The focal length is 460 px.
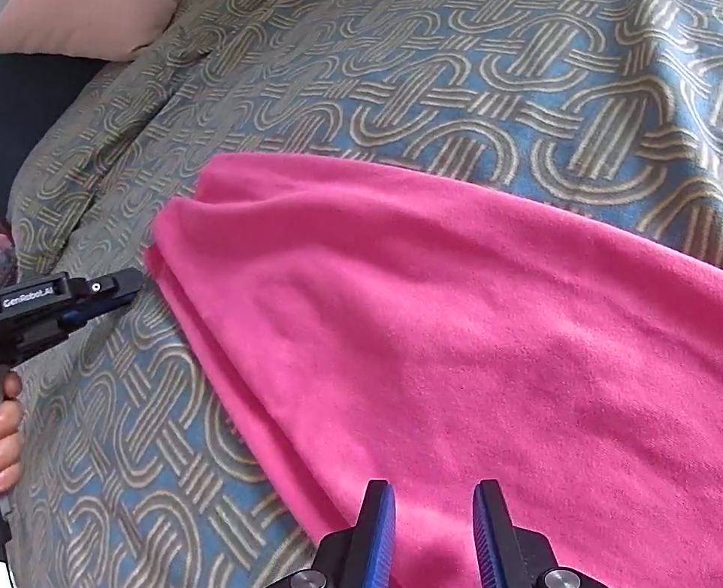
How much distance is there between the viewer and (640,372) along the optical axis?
0.122 meters

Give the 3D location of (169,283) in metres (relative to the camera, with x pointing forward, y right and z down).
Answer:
(0.284, -0.124, -0.010)

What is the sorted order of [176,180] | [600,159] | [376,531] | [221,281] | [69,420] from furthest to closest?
[176,180] > [69,420] > [221,281] > [600,159] > [376,531]

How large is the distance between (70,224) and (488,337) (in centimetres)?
53.7

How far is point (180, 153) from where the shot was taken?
1.351 feet

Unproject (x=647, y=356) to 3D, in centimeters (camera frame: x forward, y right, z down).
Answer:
(12.4, 8.8, 1.7)

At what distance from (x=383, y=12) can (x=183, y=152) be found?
21.8cm

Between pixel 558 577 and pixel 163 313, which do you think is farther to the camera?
pixel 163 313

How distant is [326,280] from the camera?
0.204 meters

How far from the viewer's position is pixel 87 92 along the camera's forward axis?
0.643 metres

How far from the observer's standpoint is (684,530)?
3.67 inches

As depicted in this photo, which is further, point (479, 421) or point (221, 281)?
point (221, 281)

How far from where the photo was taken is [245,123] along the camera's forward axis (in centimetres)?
36.5

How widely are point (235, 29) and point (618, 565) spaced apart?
2.119 feet

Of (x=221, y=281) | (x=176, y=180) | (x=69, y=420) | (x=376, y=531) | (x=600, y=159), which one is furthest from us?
(x=176, y=180)

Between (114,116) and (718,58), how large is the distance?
622mm

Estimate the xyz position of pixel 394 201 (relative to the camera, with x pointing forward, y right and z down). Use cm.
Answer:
(19.9, 1.4, -4.0)

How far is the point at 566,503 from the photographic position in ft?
0.377

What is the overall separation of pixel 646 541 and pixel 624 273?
0.087 meters

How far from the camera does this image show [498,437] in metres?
0.135

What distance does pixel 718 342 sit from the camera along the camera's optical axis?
113 mm

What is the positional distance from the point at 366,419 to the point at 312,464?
1.03 inches

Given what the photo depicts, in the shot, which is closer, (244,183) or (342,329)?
(342,329)
